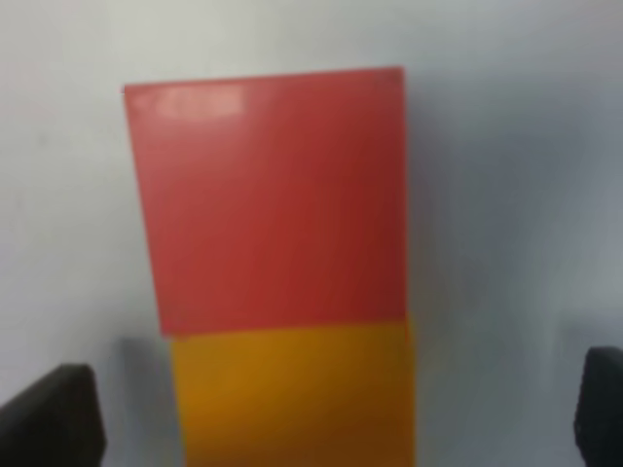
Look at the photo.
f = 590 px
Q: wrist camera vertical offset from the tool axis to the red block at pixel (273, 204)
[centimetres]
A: 4.0 up
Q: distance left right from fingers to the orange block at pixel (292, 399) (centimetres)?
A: 0.7 to the left
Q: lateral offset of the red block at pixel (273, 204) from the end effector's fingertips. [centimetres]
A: 0.9 to the left
